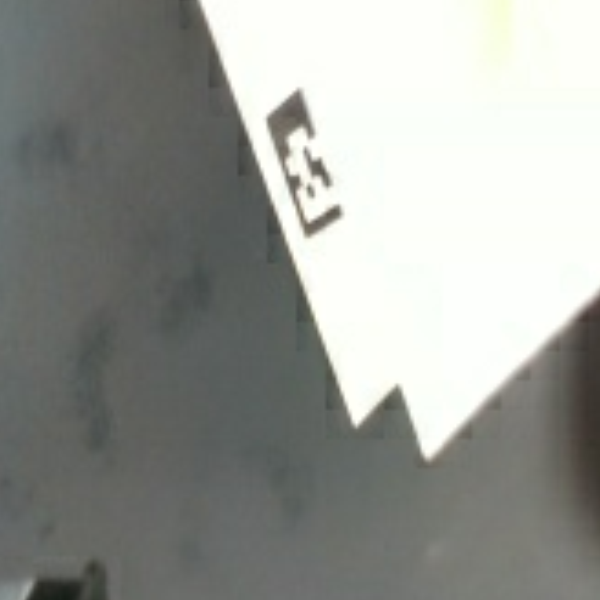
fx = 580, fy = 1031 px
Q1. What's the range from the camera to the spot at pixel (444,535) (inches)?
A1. around 6.6 in

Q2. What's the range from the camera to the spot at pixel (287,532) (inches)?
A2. around 6.5 in

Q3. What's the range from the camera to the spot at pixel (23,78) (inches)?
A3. around 5.6 in

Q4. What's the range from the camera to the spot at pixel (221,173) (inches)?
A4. around 5.8 in

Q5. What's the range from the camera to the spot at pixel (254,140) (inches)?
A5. around 5.7 in

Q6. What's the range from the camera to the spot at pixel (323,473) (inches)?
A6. around 6.4 in

